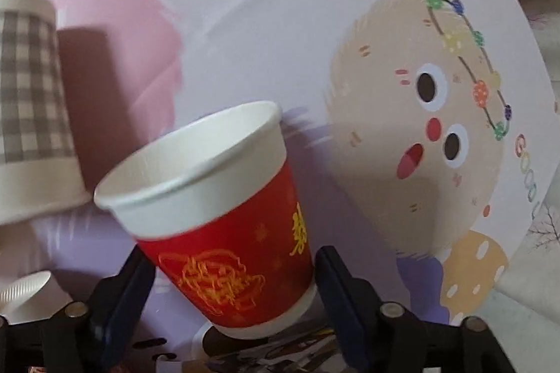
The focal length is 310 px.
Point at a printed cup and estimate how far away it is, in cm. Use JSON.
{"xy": [206, 199], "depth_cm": 8.3}
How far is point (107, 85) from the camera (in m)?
0.144
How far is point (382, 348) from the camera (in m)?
0.064
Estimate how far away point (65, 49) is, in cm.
13.6
